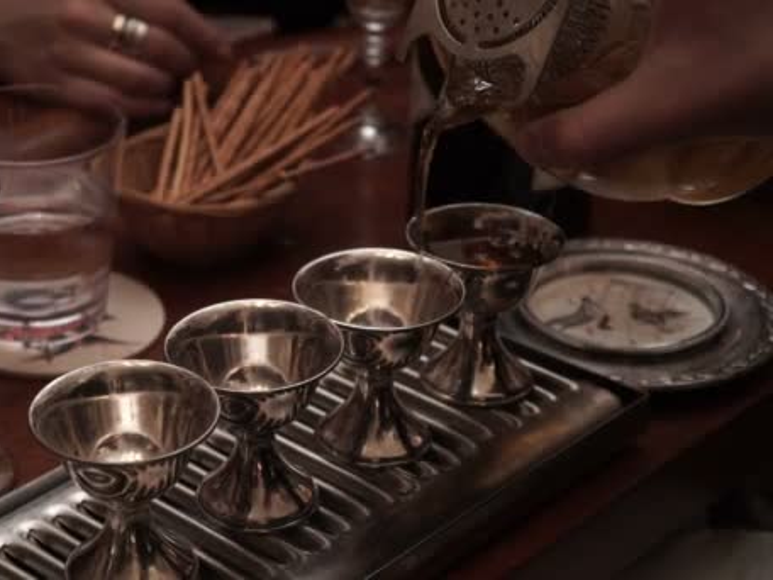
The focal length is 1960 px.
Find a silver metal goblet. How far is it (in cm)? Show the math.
Position in the image: (258, 401)
Edges: (255, 301), (260, 529)
Apparent size = sqrt((260 - 255)**2 + (529 - 301)**2) = 228 px
True size ~ 9.5 cm
Distance from the camera = focal length * true size / apparent size = 1960 * 9.5 / 228 = 81.7 cm
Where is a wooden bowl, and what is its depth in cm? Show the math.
Position in the image: (190, 219)
Edges: (117, 187), (266, 239)
Apparent size = sqrt((266 - 117)**2 + (239 - 187)**2) = 158 px
True size ~ 8.0 cm
Distance from the camera = focal length * true size / apparent size = 1960 * 8.0 / 158 = 99.2 cm
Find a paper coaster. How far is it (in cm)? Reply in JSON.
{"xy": [95, 348], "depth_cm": 95.0}
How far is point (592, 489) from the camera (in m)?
0.87
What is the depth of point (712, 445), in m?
0.91
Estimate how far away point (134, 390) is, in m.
0.78
